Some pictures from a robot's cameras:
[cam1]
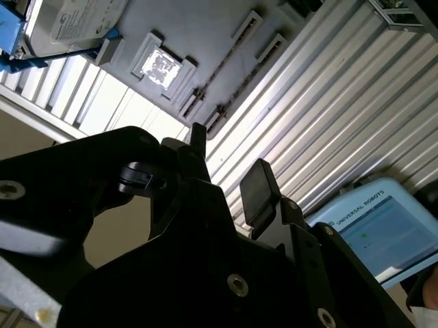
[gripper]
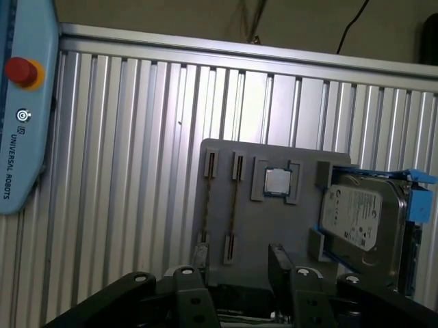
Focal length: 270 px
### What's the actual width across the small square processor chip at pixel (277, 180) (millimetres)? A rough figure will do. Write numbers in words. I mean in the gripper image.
Thirty-three millimetres.

